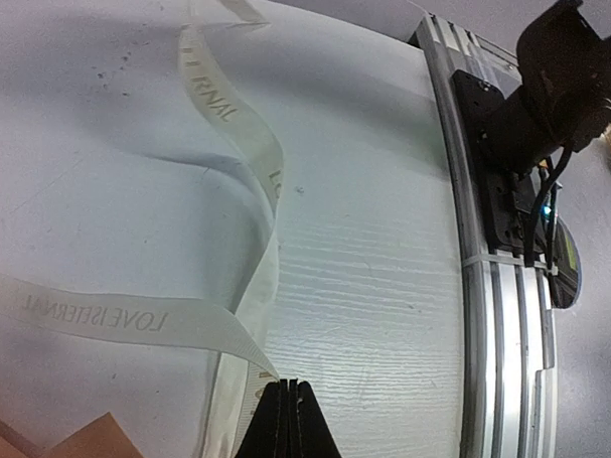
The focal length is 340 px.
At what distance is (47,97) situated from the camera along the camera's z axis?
7.69 inches

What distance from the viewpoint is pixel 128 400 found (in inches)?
5.85

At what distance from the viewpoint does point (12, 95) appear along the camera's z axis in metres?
0.187

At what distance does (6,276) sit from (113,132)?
0.119m

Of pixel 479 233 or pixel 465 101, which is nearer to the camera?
pixel 479 233

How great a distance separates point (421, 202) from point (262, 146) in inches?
4.96

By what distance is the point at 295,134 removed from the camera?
0.242m

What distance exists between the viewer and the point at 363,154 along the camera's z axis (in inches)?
9.98

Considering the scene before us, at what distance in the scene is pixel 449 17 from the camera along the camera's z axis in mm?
334

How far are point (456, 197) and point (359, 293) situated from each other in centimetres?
12.5

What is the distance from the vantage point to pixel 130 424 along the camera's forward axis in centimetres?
14.4

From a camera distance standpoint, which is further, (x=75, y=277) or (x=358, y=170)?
(x=358, y=170)

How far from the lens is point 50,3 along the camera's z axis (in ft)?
0.754

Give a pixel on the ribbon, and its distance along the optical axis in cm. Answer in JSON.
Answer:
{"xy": [235, 125], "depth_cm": 23.0}

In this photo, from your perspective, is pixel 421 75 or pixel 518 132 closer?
pixel 518 132

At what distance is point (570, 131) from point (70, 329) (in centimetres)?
34.1

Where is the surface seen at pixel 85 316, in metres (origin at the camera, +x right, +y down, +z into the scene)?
(-0.120, 0.049, 0.157)

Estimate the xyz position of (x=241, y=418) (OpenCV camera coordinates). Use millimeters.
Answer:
(-33, 101, 162)
